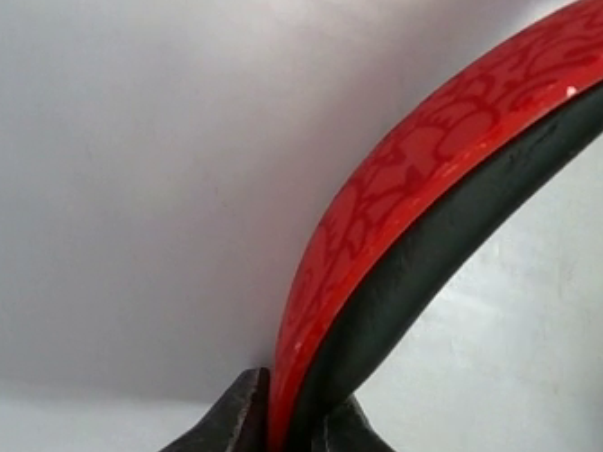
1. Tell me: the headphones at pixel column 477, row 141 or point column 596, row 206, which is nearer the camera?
The headphones at pixel column 477, row 141 is closer.
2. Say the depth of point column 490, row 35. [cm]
Approximately 12 cm.
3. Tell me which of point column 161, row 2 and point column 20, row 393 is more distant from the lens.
That's point column 20, row 393.
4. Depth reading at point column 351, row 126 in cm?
It's about 13 cm away.
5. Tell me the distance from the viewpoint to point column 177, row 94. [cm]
It's about 12 cm away.
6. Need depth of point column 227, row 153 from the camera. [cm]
Depth: 13 cm.
